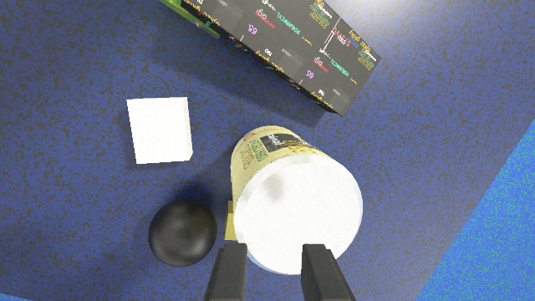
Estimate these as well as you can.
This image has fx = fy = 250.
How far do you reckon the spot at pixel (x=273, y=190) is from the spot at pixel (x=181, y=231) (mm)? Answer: 99
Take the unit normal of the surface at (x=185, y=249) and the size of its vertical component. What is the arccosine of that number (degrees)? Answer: 10
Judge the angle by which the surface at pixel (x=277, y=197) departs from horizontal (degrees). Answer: 0
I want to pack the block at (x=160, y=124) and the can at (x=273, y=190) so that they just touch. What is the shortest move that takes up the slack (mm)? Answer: 34
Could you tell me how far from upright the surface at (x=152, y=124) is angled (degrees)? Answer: 90
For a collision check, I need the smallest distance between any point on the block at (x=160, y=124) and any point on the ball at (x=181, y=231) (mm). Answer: 34
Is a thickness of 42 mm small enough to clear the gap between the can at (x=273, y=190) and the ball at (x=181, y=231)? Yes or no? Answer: No
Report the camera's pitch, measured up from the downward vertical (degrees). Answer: 17
